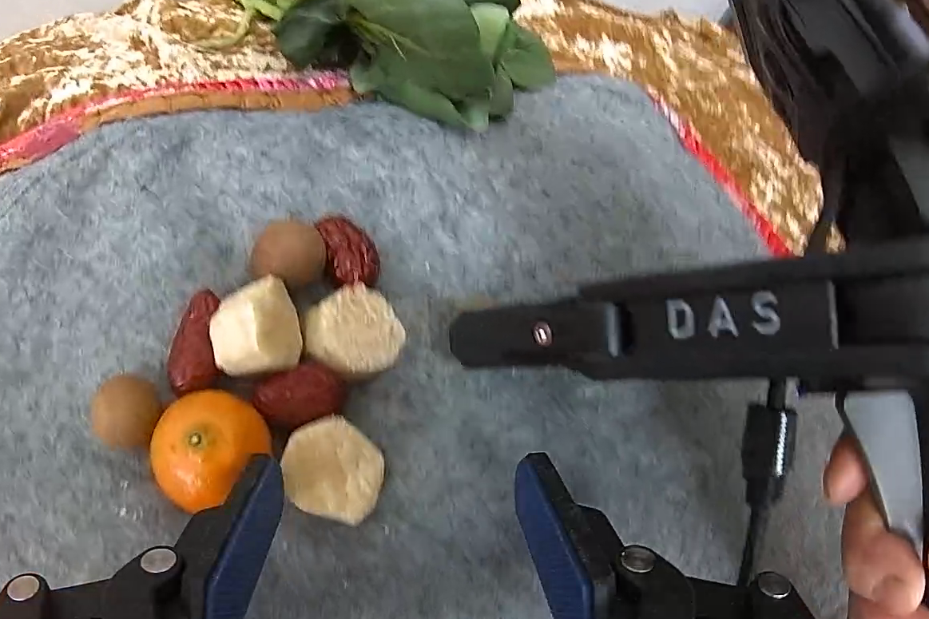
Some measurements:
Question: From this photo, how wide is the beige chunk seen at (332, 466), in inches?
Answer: ~1.1 in

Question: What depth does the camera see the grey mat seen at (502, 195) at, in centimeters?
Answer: ~19.8 cm

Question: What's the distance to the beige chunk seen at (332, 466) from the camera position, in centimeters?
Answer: ~12.7 cm

